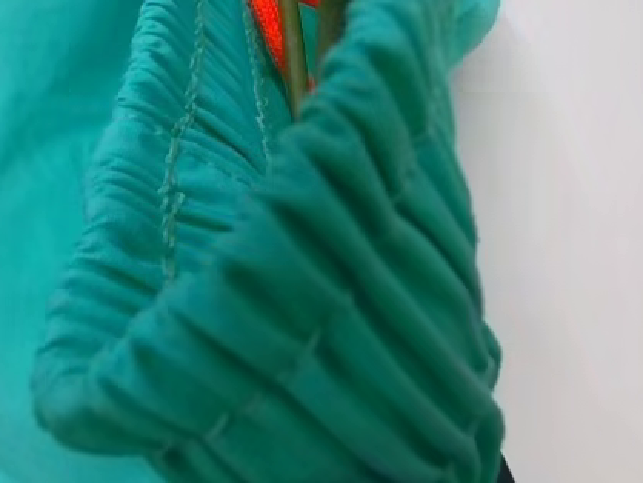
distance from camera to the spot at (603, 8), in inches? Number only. 9.7
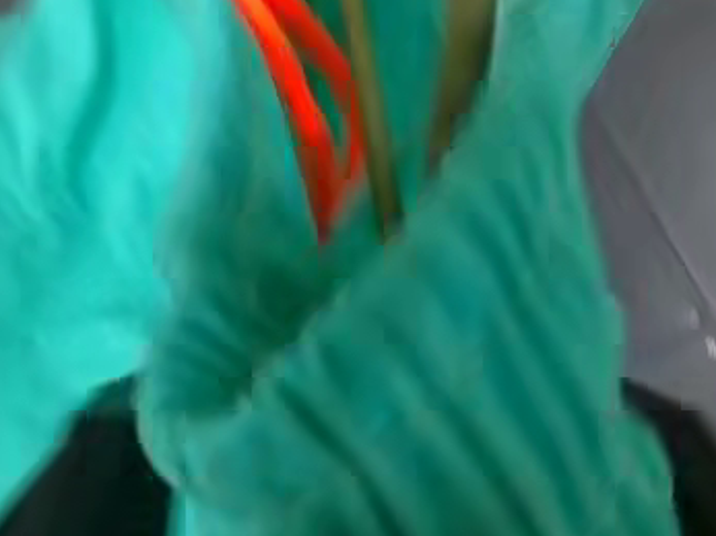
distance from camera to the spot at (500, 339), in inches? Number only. 2.6
